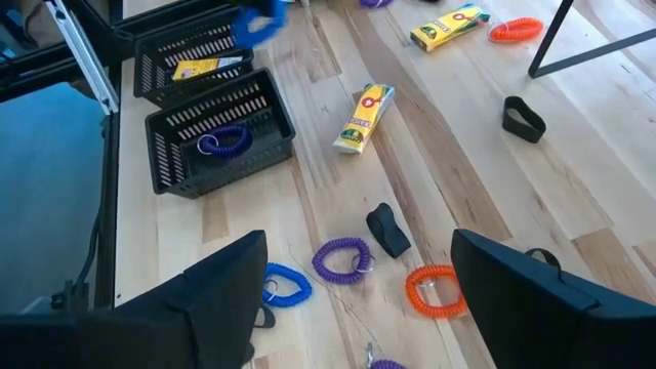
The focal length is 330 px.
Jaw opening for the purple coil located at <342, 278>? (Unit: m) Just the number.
0.056
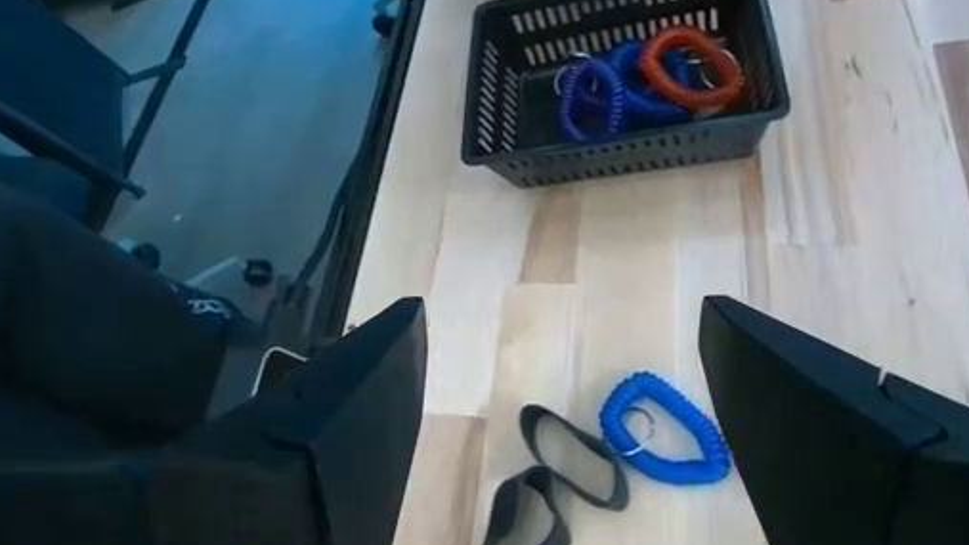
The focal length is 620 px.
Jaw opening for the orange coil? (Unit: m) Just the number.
0.056
